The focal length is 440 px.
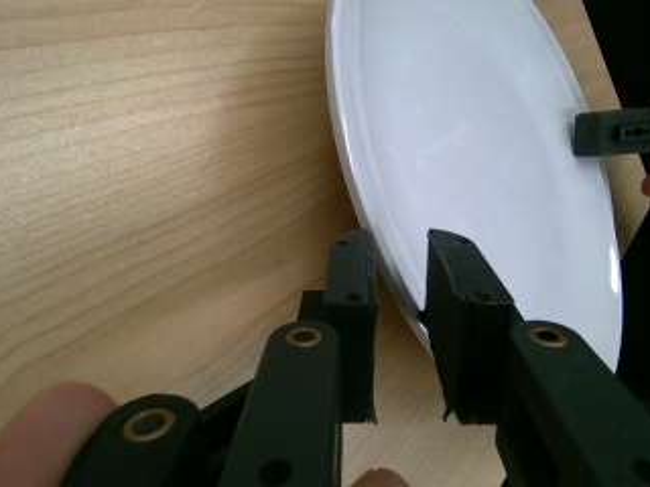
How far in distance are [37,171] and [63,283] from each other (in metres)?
0.03

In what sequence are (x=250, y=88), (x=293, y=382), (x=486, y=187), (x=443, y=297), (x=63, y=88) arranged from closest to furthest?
(x=293, y=382) → (x=443, y=297) → (x=63, y=88) → (x=250, y=88) → (x=486, y=187)

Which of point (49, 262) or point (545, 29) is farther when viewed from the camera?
point (545, 29)

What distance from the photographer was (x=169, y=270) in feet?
0.39

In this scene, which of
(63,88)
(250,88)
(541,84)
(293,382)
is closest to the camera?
(293,382)

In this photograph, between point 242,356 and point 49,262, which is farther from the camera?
point 242,356

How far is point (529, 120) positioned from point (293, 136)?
0.14 metres

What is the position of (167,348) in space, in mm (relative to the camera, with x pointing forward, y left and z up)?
(114, 39, -26)

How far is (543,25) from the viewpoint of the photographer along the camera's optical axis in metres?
0.23

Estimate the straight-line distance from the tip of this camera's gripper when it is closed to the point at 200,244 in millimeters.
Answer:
55

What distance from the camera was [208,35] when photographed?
0.450ft

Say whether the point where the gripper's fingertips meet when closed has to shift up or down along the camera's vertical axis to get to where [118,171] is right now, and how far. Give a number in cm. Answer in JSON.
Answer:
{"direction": "up", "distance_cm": 2.5}

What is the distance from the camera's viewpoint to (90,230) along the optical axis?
4.26 inches

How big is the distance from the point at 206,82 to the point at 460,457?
0.536ft

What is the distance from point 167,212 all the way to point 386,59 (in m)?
0.10

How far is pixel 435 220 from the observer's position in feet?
0.54

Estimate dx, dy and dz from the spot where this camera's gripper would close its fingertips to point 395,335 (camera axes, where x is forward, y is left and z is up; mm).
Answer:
(50, -7, -28)

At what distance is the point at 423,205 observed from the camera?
0.16 m

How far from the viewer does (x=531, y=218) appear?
206 millimetres

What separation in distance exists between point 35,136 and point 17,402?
58mm

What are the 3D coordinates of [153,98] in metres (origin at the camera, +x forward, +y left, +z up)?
(0.123, 0.046, 0.040)

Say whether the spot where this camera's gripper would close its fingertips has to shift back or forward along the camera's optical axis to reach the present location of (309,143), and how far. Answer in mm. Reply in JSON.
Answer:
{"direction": "forward", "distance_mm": 43}

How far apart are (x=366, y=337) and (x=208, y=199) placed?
2.79 inches

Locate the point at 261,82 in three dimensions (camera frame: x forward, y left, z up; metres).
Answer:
(0.146, 0.021, 0.053)

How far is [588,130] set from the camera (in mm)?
225

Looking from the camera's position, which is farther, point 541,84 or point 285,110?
point 541,84

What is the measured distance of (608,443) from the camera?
48mm
